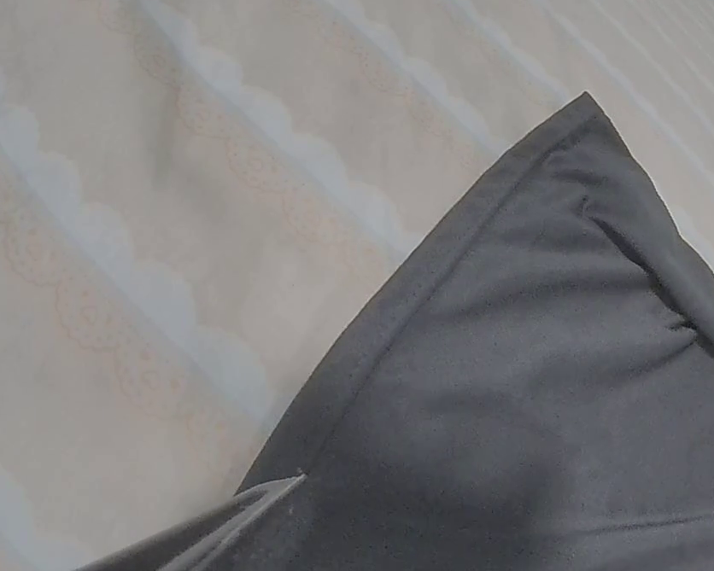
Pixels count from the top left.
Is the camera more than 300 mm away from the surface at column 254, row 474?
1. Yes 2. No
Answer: 2.
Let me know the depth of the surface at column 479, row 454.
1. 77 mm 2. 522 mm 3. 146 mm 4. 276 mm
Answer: 3.
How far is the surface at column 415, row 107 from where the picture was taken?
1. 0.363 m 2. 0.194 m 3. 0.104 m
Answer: 2.
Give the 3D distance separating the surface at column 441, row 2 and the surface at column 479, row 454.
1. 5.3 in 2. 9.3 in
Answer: 2.
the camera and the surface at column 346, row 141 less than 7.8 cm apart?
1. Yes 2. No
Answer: 2.
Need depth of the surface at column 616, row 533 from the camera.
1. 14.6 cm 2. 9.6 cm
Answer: 1.
